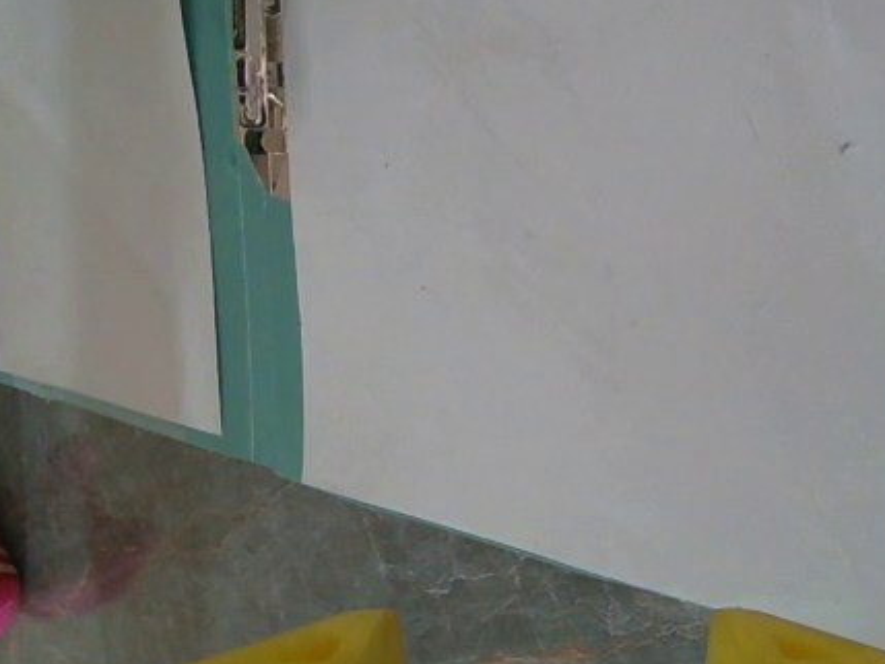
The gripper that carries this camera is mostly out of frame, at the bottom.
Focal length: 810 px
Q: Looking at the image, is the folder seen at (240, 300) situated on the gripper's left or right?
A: Left
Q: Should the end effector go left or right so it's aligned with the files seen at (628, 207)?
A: Right
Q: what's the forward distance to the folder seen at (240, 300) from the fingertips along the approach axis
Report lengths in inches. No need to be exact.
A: Approx. 9 in
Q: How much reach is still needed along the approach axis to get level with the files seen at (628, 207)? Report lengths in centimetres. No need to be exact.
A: Approx. 13 cm
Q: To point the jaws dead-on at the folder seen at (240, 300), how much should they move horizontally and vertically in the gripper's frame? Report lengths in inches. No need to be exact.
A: Left by 5 in and down by 2 in
